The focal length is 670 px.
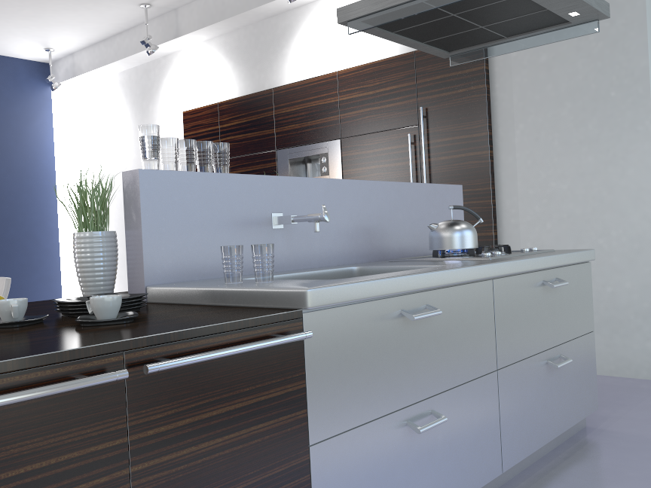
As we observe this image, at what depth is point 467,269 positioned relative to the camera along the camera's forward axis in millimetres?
2398

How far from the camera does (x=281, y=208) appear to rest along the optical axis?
2726 millimetres

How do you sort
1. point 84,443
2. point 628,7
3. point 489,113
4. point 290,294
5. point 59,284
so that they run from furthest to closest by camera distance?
1. point 59,284
2. point 489,113
3. point 628,7
4. point 290,294
5. point 84,443

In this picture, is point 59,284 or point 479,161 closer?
point 479,161

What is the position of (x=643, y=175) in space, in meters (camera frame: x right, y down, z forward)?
(2.06, -0.44, 4.39)

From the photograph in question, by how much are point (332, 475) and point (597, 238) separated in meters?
3.37

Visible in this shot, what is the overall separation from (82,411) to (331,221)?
1.82 metres

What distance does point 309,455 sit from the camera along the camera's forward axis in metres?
1.77

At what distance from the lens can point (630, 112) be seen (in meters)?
4.42

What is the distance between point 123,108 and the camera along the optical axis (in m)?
8.14

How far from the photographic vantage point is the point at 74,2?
6577 millimetres

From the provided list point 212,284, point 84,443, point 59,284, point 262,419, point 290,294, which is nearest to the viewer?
point 84,443

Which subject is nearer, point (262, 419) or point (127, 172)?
point (262, 419)

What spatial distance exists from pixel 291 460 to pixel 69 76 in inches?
308

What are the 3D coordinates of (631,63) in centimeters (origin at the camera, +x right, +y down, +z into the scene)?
(200, -118, 440)

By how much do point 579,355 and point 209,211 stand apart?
1.96m

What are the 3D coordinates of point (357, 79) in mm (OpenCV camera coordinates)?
(275, -1419, 5755)

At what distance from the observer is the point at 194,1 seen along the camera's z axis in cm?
674

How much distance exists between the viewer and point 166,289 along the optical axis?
84.1 inches

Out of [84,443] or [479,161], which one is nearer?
[84,443]

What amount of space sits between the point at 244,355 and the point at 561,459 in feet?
6.56

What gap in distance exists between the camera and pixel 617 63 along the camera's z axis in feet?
14.6

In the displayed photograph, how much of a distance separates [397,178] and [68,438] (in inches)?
178
